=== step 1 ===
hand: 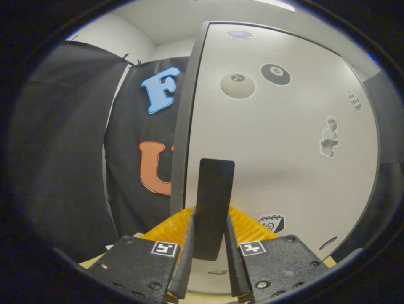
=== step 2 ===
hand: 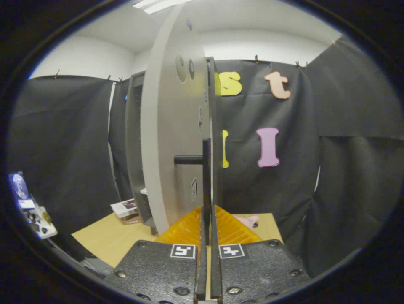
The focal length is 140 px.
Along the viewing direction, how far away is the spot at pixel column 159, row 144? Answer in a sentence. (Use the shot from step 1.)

The distance between the lens and the spot at pixel column 159, row 144 is 732 mm.

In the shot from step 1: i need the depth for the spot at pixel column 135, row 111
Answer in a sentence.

The estimated depth of the spot at pixel column 135, row 111 from the camera is 782 mm.

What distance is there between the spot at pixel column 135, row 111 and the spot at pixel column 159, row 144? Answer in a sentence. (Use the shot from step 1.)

The real-world distance between the spot at pixel column 135, row 111 and the spot at pixel column 159, row 144 is approximately 337 mm.

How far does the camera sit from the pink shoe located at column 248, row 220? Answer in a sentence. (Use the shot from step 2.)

The camera is separated from the pink shoe located at column 248, row 220 by 608 mm.

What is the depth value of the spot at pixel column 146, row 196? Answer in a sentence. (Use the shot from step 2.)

The depth of the spot at pixel column 146, row 196 is 612 mm.

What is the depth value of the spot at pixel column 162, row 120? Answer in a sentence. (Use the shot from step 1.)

Seen from the camera, the spot at pixel column 162, row 120 lies at a depth of 757 mm.

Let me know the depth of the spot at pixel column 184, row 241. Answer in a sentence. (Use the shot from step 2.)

The spot at pixel column 184, row 241 appears at a camera distance of 75 mm.

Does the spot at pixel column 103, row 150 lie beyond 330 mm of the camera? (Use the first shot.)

yes

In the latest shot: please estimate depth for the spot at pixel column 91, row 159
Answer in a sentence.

By my estimate, the spot at pixel column 91, row 159 is 883 mm from the camera.

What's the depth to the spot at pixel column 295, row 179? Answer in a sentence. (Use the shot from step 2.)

The spot at pixel column 295, row 179 sits 749 mm from the camera.

